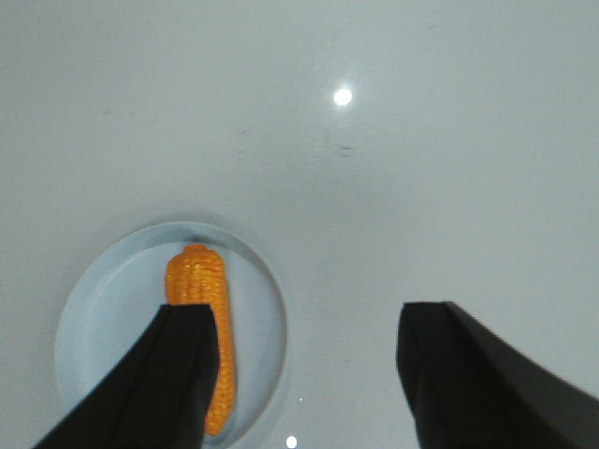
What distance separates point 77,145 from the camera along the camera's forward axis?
42.1 centimetres

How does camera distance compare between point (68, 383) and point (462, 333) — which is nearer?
point (462, 333)

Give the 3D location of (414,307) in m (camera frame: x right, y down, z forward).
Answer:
(0.029, 0.023, 0.112)

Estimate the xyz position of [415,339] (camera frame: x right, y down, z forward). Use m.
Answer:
(0.026, 0.028, 0.102)

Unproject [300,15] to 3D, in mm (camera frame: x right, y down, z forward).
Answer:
(4, -184, 429)

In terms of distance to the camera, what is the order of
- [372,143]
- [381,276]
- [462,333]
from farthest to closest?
[372,143] → [381,276] → [462,333]

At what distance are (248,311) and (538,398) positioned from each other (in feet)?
1.013

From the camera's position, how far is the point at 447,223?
0.373 meters

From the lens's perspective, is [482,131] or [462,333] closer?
[462,333]

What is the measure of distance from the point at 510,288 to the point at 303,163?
0.192 metres

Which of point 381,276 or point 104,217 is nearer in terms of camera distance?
point 381,276

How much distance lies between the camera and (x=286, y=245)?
0.380m

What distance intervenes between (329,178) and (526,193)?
0.518ft

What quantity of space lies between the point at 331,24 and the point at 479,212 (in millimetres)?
213

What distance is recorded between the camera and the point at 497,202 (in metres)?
0.373

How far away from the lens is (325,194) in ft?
1.272

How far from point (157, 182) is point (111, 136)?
0.212 ft

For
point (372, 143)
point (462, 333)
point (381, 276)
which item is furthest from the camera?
point (372, 143)

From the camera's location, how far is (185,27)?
0.438 m

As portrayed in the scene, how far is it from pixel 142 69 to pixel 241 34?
0.097 meters

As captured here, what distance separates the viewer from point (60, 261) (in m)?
0.396

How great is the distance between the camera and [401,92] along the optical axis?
40.3 cm

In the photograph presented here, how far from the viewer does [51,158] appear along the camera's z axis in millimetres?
420
